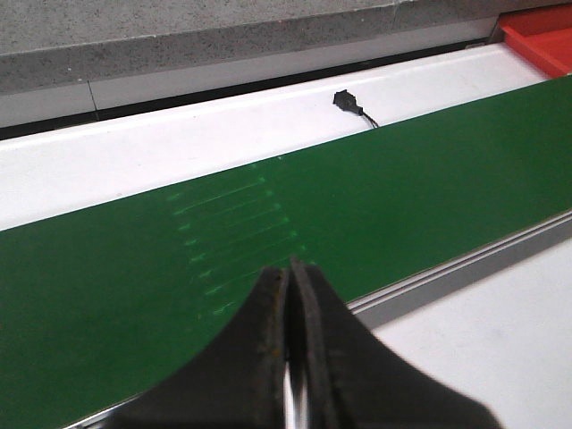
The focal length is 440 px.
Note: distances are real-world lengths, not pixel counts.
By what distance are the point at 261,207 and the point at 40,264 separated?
0.157 m

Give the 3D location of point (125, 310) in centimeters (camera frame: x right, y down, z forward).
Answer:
(-10.2, 7.3, 27.9)

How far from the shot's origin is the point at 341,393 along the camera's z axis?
0.063 m

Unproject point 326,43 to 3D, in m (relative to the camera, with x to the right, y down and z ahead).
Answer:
(0.049, -0.187, 0.542)

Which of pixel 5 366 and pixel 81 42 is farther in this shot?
pixel 81 42

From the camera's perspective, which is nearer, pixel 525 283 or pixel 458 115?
pixel 525 283

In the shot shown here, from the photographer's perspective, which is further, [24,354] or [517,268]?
[517,268]

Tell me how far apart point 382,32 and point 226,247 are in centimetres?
38.7

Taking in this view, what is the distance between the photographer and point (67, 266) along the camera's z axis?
0.297 meters

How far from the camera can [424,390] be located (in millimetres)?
64

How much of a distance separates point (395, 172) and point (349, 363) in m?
0.325

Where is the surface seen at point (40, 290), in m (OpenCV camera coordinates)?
(-0.158, 0.062, 0.284)

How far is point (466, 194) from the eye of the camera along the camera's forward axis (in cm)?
37.2

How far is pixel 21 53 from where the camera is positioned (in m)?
0.406

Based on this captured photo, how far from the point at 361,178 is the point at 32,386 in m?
0.271

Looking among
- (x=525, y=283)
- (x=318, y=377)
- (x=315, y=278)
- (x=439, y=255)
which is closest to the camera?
(x=318, y=377)

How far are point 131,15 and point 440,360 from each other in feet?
1.453

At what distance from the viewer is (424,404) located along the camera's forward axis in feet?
0.199

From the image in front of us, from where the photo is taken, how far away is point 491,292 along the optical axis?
0.392 m

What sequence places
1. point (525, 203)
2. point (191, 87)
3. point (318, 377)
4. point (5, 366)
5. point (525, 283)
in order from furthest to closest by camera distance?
point (191, 87) → point (525, 283) → point (525, 203) → point (5, 366) → point (318, 377)

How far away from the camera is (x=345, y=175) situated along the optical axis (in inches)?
14.72

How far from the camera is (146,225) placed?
1.061 feet

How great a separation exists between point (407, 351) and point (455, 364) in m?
0.037
